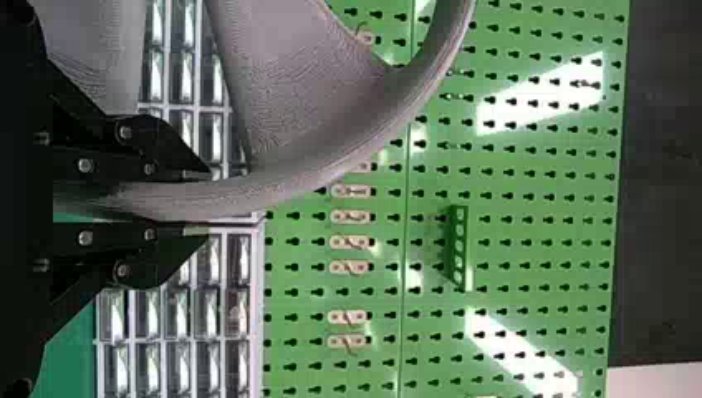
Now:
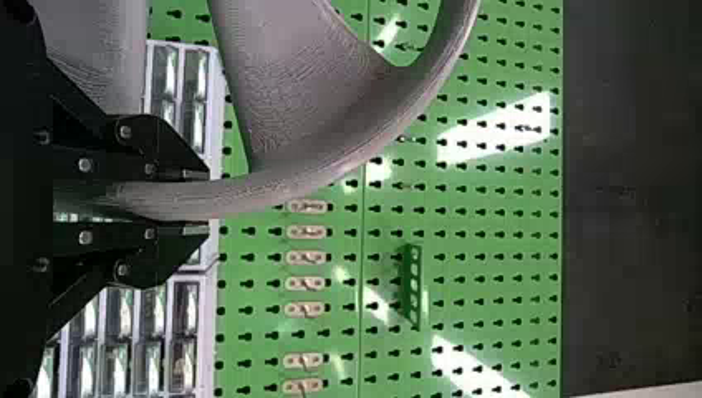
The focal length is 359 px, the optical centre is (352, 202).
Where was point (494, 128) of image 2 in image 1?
[547, 84]
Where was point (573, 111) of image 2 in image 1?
[638, 64]
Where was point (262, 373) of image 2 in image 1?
[308, 328]
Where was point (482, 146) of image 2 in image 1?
[534, 104]
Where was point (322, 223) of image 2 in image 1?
[366, 182]
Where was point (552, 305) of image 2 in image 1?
[602, 272]
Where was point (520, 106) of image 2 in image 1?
[577, 60]
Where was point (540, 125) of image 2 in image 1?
[599, 80]
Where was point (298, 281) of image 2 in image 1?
[343, 239]
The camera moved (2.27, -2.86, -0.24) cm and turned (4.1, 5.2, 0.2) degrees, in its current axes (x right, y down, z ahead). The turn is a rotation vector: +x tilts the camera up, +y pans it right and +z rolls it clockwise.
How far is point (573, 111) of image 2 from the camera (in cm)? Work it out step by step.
In image 1: (638, 64)
Lens distortion: small
Corrected for the turn = (638, 64) rotated by (-4.1, -5.2, -0.2) degrees = (582, 100)
Disparity in y = 100 - 111 = -11 px
Pixels from centre = 100 - 202 = -102 px
Depth = (focal length * move down - pixels from centre * move ahead) / disparity = (359 * (-2.86) - (-102) * (-0.24)) / (-11) = (-1026.74 - 24.48) / (-11) = -1051.22 / (-11) = 95.6 cm
